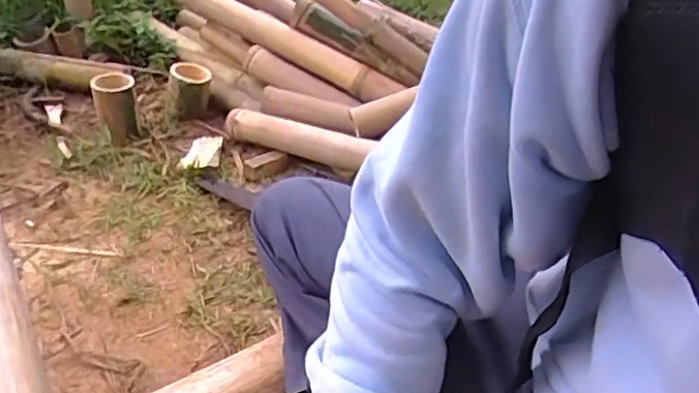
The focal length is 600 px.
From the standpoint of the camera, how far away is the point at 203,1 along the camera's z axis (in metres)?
1.255

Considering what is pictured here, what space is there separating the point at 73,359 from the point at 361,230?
52.3 centimetres

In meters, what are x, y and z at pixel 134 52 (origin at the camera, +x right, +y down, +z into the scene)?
(-0.475, -0.319, 1.331)

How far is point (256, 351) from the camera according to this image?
0.630 metres

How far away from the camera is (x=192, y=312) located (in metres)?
0.850

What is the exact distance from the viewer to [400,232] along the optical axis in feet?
1.277

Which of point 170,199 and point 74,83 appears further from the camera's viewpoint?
point 74,83

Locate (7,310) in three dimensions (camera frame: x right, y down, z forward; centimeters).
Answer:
(-33.0, 11.0, 58.1)

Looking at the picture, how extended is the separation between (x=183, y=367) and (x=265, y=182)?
0.432 meters

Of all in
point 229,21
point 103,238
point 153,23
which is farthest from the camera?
point 153,23

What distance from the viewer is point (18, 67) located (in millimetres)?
1267

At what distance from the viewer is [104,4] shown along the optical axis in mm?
1383

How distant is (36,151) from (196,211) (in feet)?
1.164

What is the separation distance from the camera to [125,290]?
2.847 feet

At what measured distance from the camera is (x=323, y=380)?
1.486 feet

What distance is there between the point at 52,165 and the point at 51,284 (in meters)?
0.310

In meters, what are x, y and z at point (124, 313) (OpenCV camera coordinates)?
(-0.312, 0.163, 0.833)

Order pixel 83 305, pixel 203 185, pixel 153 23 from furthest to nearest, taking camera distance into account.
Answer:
pixel 153 23, pixel 203 185, pixel 83 305

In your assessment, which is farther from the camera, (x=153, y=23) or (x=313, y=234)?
(x=153, y=23)

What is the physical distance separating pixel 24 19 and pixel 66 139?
1.275 ft

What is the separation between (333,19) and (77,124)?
543mm

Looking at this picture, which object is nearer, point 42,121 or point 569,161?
point 569,161

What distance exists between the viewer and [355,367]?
0.438 m
